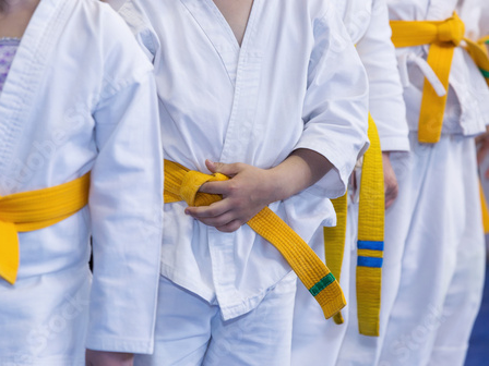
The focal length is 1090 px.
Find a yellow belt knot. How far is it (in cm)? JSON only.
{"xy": [194, 186], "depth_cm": 158.0}
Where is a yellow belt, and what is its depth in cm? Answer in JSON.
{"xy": [366, 238], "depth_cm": 188.5}
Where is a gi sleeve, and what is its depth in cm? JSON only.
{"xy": [126, 206], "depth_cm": 150.6}
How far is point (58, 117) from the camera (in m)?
1.479
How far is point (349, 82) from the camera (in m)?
1.695
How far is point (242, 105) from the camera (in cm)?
161.9
